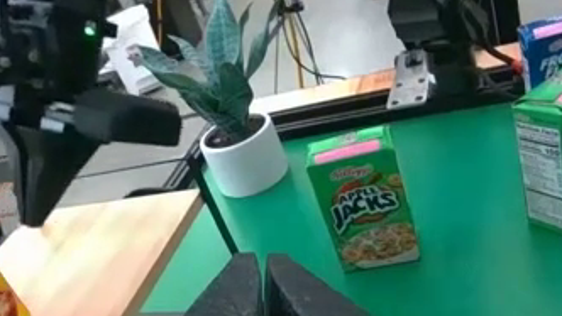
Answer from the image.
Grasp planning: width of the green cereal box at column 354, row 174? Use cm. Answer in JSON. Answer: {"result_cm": 6.9}
